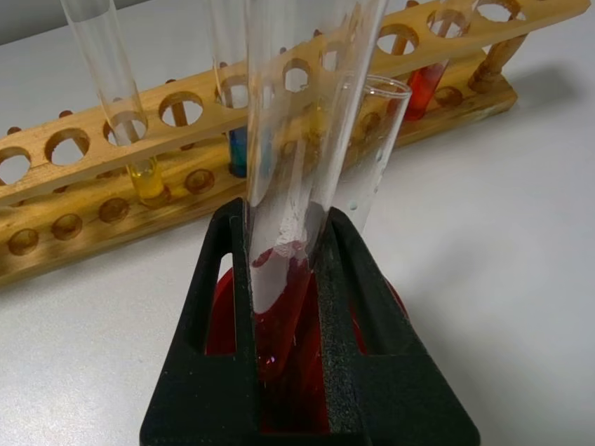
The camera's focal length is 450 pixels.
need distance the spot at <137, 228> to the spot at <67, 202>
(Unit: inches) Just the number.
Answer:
2.0
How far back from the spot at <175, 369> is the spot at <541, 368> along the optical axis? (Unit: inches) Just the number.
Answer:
7.4
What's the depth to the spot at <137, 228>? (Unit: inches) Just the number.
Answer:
10.9
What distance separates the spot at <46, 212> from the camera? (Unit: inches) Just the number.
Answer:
10.8
